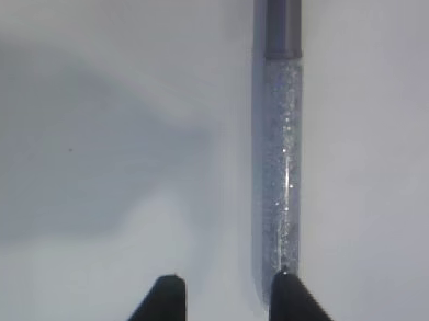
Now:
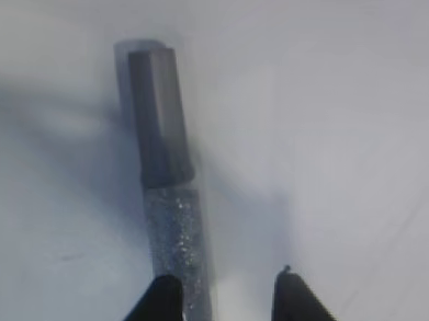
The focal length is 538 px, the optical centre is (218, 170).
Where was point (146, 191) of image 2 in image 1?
[266, 61]
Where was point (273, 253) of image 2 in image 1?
[347, 123]
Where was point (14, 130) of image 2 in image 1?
[183, 10]
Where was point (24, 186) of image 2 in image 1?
[183, 50]
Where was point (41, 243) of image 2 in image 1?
[188, 93]
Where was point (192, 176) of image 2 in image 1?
[300, 54]
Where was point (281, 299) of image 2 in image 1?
on the gripper
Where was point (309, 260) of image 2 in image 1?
[373, 131]
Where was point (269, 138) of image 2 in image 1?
[355, 36]
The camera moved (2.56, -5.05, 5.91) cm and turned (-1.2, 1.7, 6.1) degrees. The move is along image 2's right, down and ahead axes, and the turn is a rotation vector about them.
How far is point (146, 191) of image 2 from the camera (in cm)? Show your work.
Match in image 1: (266, 61)
Lens distortion: small
Corrected for the turn = (266, 61) rotated by (1.2, -1.7, -6.1) degrees = (238, 46)
Shift in y = 46 − 191 = -145 px
Pixels from centre = 46 − 170 = -124 px
Depth = (focal length × move down − pixels from centre × move ahead) / shift = (538 × (-5.05) − (-124) × 5.91) / (-145) = (-2716.9 − (-732.84)) / (-145) = -1984.06 / (-145) = 13.7 cm
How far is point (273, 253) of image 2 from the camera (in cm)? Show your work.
Match in image 1: (347, 123)
Lens distortion: small
Corrected for the turn = (347, 123) rotated by (1.2, -1.7, -6.1) degrees = (324, 99)
Shift in y = 99 − 253 = -154 px
Pixels from centre = 99 − 170 = -71 px
Depth = (focal length × move down − pixels from centre × move ahead) / shift = (538 × (-5.05) − (-71) × 5.91) / (-154) = (-2716.9 − (-419.61)) / (-154) = -2297.29 / (-154) = 14.9 cm
